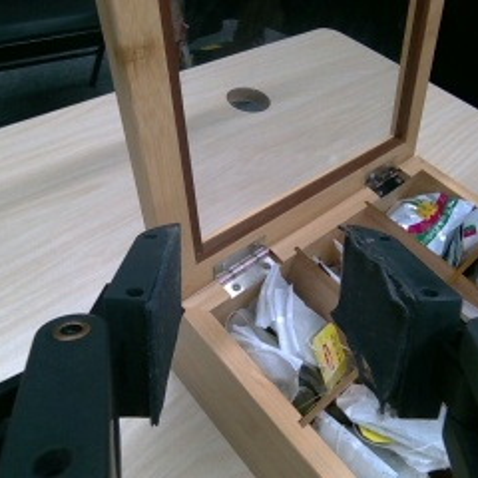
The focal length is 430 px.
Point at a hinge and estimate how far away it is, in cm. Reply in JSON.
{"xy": [243, 271], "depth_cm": 23.8}
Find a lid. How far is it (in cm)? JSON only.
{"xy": [271, 86], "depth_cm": 21.7}
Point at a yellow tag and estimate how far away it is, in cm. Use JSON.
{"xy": [331, 357], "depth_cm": 22.6}
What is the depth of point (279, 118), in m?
0.229
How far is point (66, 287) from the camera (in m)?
0.300
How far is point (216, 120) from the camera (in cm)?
20.2
